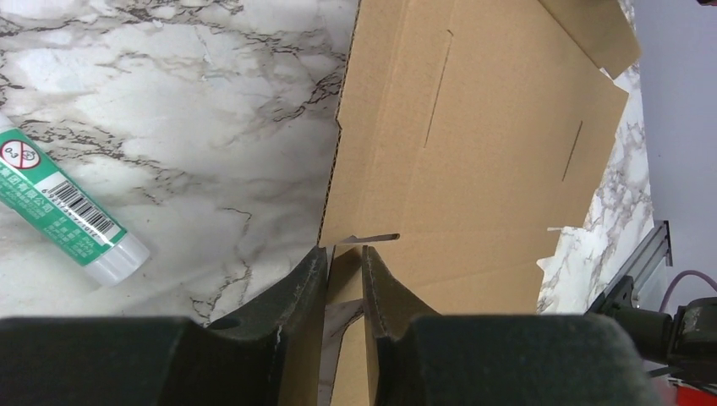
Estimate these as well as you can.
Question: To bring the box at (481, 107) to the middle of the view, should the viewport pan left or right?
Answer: right

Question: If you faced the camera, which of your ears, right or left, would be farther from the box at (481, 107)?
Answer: right

